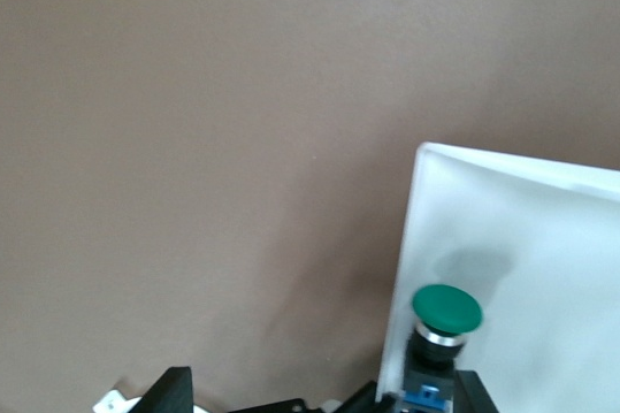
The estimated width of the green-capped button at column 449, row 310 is 0.04 m.
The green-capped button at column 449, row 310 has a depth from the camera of 0.22 m.
